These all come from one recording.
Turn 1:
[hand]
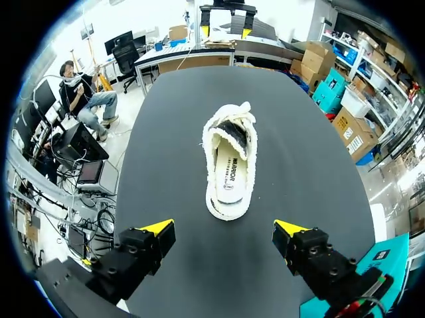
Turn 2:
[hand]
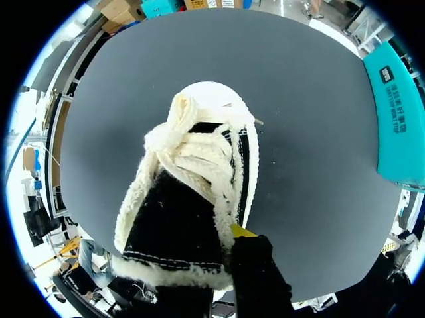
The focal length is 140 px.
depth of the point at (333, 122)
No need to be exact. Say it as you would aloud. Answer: Seventeen centimetres
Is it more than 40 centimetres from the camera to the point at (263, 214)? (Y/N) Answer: N
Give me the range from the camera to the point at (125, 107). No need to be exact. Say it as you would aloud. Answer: Twenty centimetres
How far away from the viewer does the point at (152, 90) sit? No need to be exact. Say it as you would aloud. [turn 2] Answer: Nineteen centimetres
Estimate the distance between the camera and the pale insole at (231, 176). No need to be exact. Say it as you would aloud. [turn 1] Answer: Twenty-five centimetres
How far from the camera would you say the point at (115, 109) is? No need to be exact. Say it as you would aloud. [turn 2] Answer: Twenty centimetres
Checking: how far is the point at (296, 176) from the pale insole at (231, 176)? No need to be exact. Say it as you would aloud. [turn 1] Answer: Sixteen centimetres
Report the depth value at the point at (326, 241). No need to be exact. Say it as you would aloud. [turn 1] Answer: Five centimetres
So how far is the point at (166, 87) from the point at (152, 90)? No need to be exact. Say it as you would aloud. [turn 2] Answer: Three centimetres
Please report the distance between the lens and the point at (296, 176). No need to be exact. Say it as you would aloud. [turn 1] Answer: Twenty-nine centimetres
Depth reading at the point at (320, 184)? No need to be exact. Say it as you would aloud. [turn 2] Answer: Seventeen centimetres
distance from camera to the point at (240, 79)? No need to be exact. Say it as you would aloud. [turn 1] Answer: Fifty centimetres
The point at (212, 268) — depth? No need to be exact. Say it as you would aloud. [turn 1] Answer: Nineteen centimetres
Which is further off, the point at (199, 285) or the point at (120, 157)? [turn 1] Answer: The point at (120, 157)
